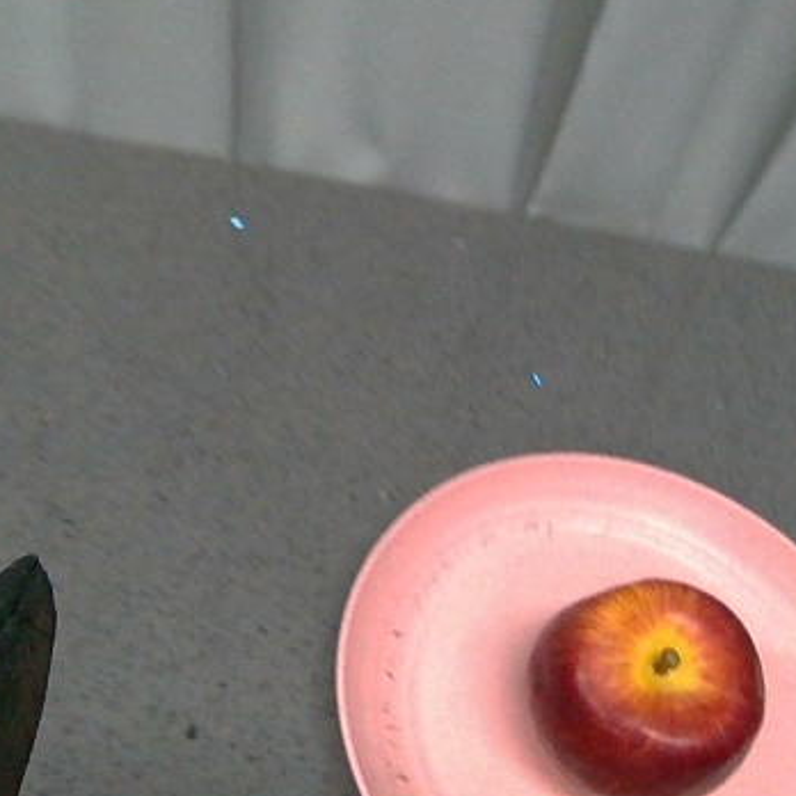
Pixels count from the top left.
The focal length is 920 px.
To get the apple centred in the shot as soon as possible, should the camera turn left or right?
1) right
2) left
Answer: 1
Do you disagree or agree: the gripper isn't to the right of the apple in the wrist camera image.
1) disagree
2) agree
Answer: 2
